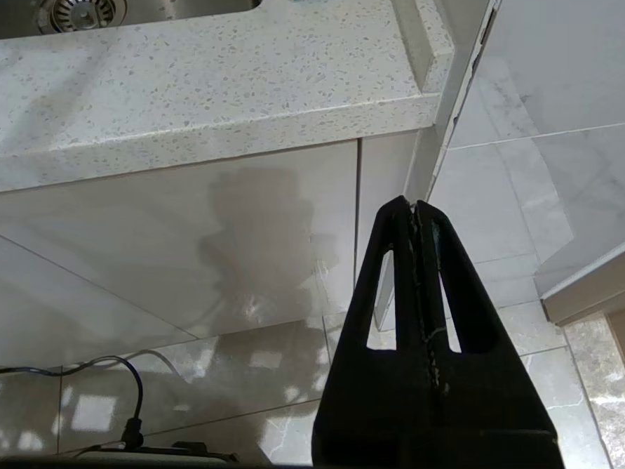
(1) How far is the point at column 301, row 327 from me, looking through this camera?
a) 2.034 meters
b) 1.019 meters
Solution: b
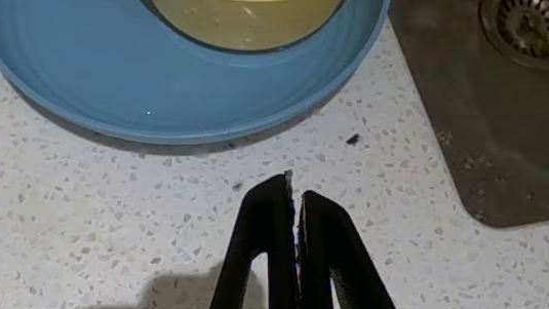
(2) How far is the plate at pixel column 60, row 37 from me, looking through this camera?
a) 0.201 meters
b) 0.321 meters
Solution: b
